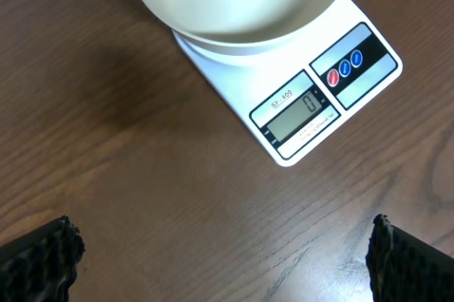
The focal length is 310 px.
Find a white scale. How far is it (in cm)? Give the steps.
Location: (294, 88)
Opposite edges: (228, 103), (350, 0)
Size in pixels = √((350 − 228)² + (103 − 0)²) = 160 px
Physical size ≈ 15.3 cm
Depth = focal length × physical size / size in pixels = 310 × 15.3 / 160 = 29.6 cm
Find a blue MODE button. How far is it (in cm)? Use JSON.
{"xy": [355, 55], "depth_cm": 28.9}
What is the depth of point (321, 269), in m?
0.28
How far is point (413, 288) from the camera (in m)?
0.08
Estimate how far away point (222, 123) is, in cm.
30.3
